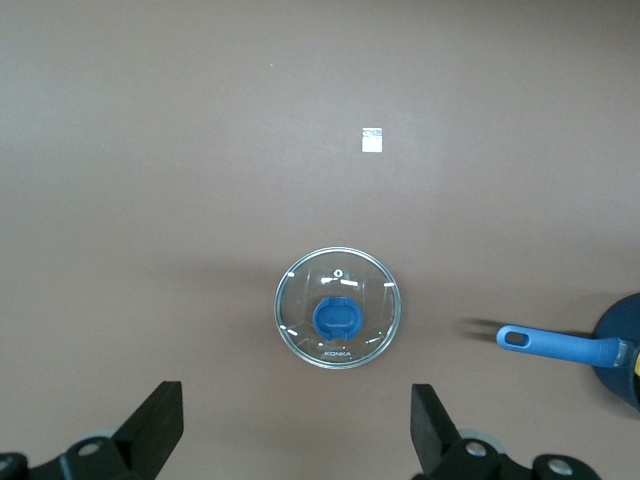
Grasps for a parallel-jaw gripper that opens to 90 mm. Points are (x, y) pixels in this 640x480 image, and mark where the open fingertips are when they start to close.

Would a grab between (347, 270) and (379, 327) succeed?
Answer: No

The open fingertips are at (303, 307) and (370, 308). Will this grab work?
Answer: Yes

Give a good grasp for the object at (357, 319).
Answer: [[306, 314], [368, 310]]

